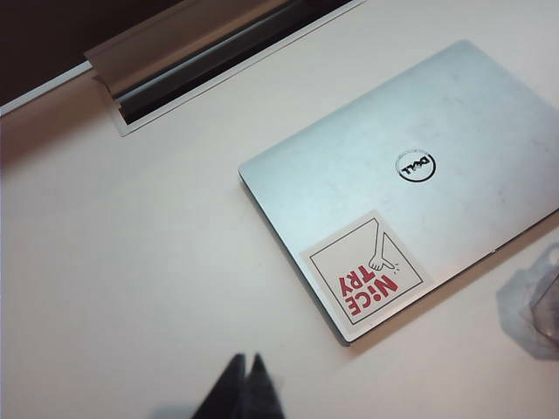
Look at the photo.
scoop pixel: no scoop visible
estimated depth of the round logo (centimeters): 42.1
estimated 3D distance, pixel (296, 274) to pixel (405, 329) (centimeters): 11.6
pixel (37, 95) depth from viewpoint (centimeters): 58.8
